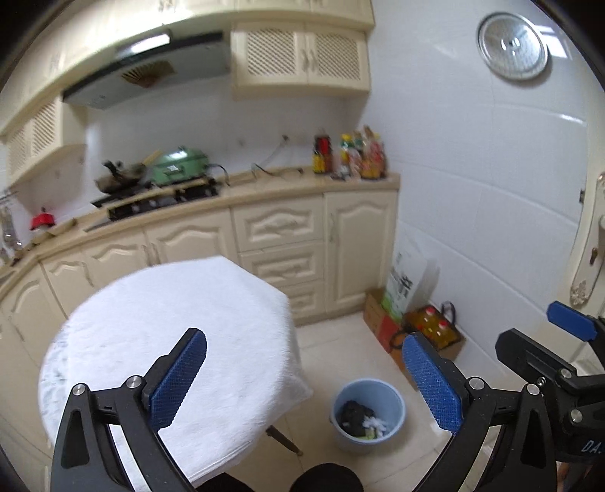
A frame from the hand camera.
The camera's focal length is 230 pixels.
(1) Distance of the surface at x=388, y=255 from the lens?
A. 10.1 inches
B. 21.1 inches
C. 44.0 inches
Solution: C
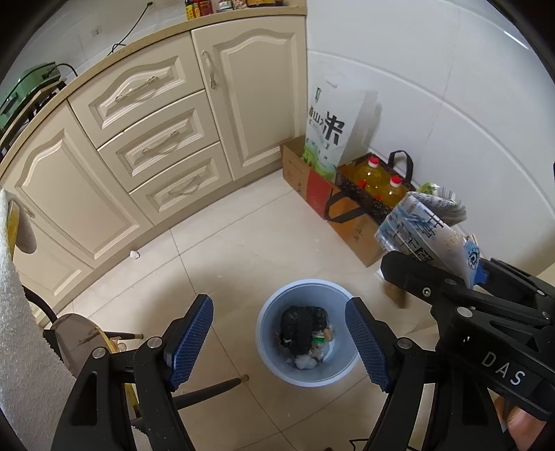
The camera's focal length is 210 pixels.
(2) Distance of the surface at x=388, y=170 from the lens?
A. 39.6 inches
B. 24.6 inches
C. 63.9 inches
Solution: B
